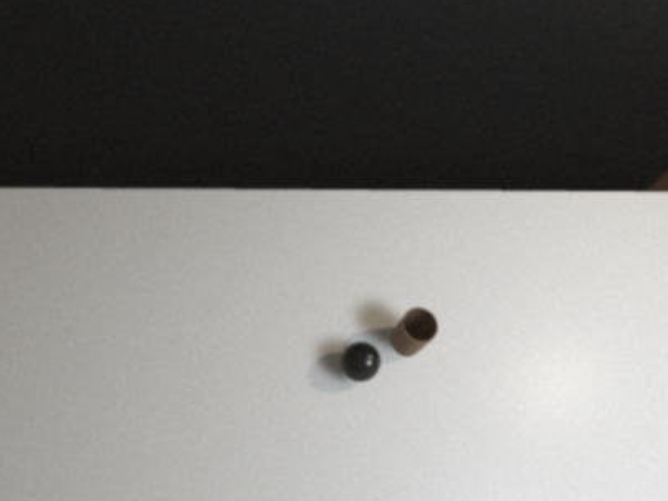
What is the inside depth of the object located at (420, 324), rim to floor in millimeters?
46
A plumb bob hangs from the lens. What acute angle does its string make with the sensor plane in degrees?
60
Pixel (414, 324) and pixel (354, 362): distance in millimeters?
92
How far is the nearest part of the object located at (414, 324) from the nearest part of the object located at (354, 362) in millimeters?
25
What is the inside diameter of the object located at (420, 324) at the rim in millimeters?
35
